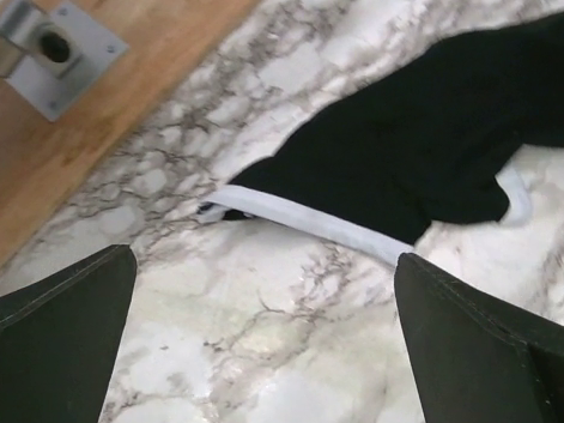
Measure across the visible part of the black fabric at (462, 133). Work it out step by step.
Actual span ≈ 14.5 cm
Opposite edges: (419, 58), (506, 209)
Apparent span = sqrt((506 - 419)^2 + (209 - 58)^2) = 174 px
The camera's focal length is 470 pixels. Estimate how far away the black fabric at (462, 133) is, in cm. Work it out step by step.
Distance from the camera = focal length * actual span / apparent span = 470 * 14.5 / 174 = 39.2 cm
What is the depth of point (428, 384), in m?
0.111
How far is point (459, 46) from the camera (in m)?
0.396
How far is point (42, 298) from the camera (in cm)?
9.6
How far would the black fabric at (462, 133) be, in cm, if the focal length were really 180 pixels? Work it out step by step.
Distance from the camera = focal length * actual span / apparent span = 180 * 14.5 / 174 = 15.0 cm
